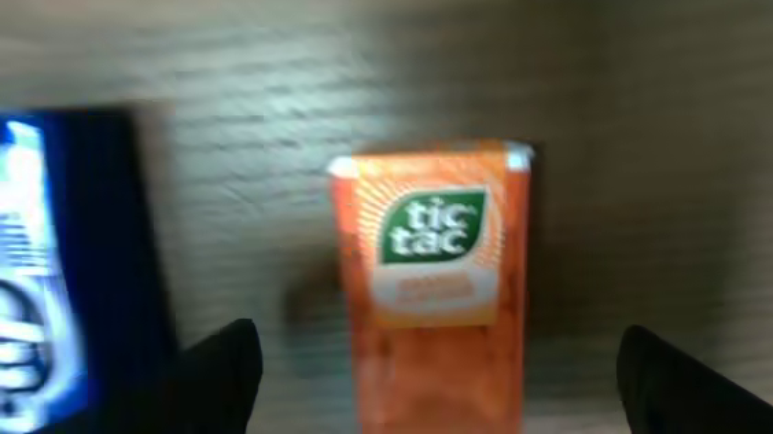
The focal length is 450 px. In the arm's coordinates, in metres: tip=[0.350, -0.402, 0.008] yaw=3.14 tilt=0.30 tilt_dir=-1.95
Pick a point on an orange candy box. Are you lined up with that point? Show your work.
Orange candy box: pixel (433, 282)
Going straight down, the gripper lands at: (430, 352)
Offset right in the image ~ 0.001 m
Offset up in the image ~ 0.018 m
Image right, in the arm's axes = (cos(yaw), sin(yaw)) = (cos(3.14), sin(3.14)) = (-1.000, 0.002)
Image up, in the arm's axes = (-sin(yaw), cos(yaw)) = (-0.002, -1.000)
Move = offset right * image right + offset up * image up = 0.001 * (-1.000, 0.002) + 0.018 * (-0.002, -1.000) = (-0.001, -0.018) m
Goal = tip + move = (0.350, -0.402) + (-0.001, -0.018) = (0.349, -0.420) m
Distance to move = sqrt((-0.001)**2 + (-0.018)**2) = 0.018 m
Lined up (within 0.02 m)? 0.018 < 0.02, so yes
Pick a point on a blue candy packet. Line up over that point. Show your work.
Blue candy packet: pixel (56, 269)
Going straight down, the gripper lands at: (430, 352)
Offset right in the image ~ -0.072 m
Offset up in the image ~ 0.022 m
Image right, in the arm's axes = (cos(yaw), sin(yaw)) = (cos(3.14), sin(3.14)) = (-1.000, 0.002)
Image up, in the arm's axes = (-sin(yaw), cos(yaw)) = (-0.002, -1.000)
Move = offset right * image right + offset up * image up = -0.072 * (-1.000, 0.002) + 0.022 * (-0.002, -1.000) = (0.072, -0.022) m
Goal = tip + move = (0.350, -0.402) + (0.072, -0.022) = (0.422, -0.424) m
Distance to move = sqrt(0.072**2 + (-0.022)**2) = 0.075 m
Lined up already (within 0.02 m)? 0.075 >= 0.02, so no
